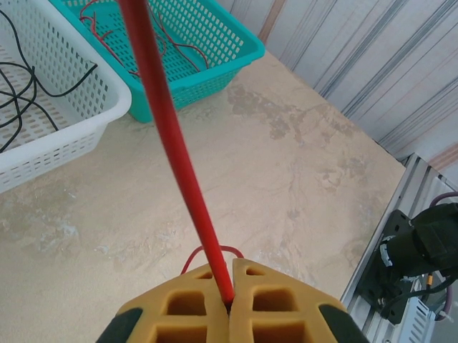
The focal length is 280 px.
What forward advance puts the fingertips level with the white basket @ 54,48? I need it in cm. About 32.8 centimetres
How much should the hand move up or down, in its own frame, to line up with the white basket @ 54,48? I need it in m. 0.056 metres up
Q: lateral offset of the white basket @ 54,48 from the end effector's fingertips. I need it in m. 0.230 metres to the left
